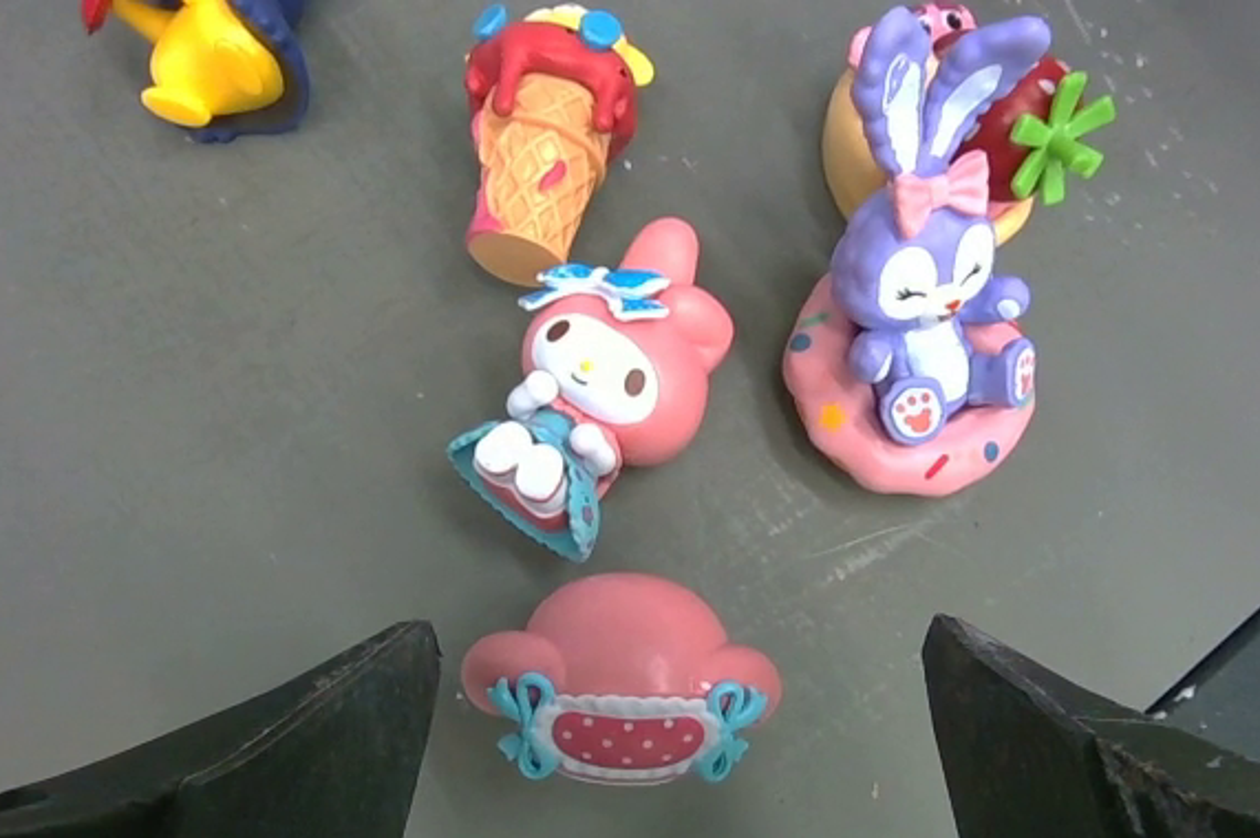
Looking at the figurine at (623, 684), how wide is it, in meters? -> 0.037 meters.
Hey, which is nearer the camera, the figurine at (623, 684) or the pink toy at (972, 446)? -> The figurine.
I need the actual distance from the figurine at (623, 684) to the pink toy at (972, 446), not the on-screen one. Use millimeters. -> 106 millimeters.
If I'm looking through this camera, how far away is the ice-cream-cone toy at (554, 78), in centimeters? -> 18.8 centimeters.
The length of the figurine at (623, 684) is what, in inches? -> 2.3 inches.
